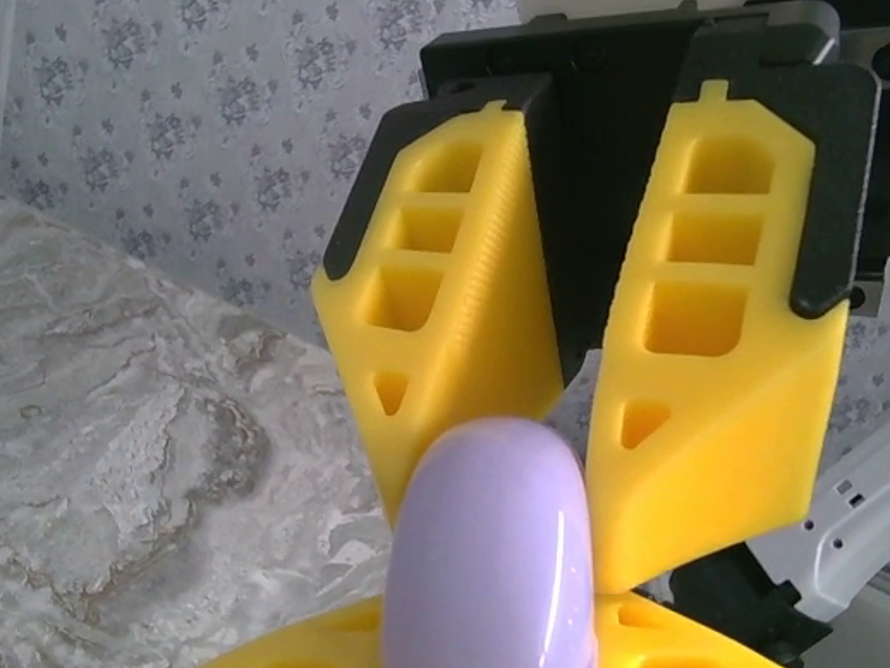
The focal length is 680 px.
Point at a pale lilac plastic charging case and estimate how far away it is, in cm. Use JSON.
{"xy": [488, 601], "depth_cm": 6.0}
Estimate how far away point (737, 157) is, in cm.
8.9
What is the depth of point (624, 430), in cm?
7.6
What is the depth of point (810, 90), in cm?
8.9
